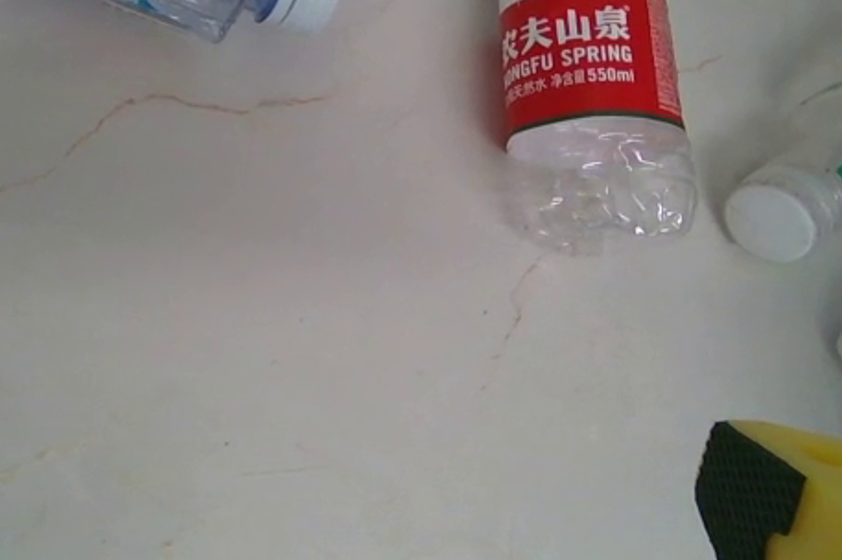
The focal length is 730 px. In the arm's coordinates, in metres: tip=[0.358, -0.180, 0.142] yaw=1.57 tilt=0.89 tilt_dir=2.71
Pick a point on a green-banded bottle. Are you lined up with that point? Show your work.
Green-banded bottle: pixel (811, 190)
Spot straight below the gripper: (131, 451)
Error right in the image ≈ 0.260 m
Error up in the image ≈ 0.098 m
Image right, in the arm's axes = (cos(yaw), sin(yaw)) = (cos(1.57), sin(1.57)) = (0.001, 1.000)
Image up, in the arm's axes = (-sin(yaw), cos(yaw)) = (-1.000, 0.001)
Move = error right · image right + error up · image up = 0.260 · (0.001, 1.000) + 0.098 · (-1.000, 0.001) = (-0.098, 0.260) m
Goal = tip + move = (0.358, -0.180) + (-0.098, 0.260) = (0.260, 0.080) m
Distance to move = √((-0.098)² + 0.260²) = 0.278 m
Lined up (within 0.02 m)? 0.278 ≥ 0.02, so no
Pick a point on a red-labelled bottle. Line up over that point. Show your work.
Red-labelled bottle: pixel (592, 24)
Spot straight below the gripper: (131, 451)
Error right in the image ≈ 0.135 m
Error up in the image ≈ 0.139 m
Image right, in the arm's axes = (cos(yaw), sin(yaw)) = (cos(1.57), sin(1.57)) = (0.001, 1.000)
Image up, in the arm's axes = (-sin(yaw), cos(yaw)) = (-1.000, 0.001)
Move = error right · image right + error up · image up = 0.135 · (0.001, 1.000) + 0.139 · (-1.000, 0.001) = (-0.139, 0.135) m
Goal = tip + move = (0.358, -0.180) + (-0.139, 0.135) = (0.219, -0.045) m
Distance to move = √((-0.139)² + 0.135²) = 0.194 m
Already lined up (within 0.02 m)? 0.194 ≥ 0.02, so no
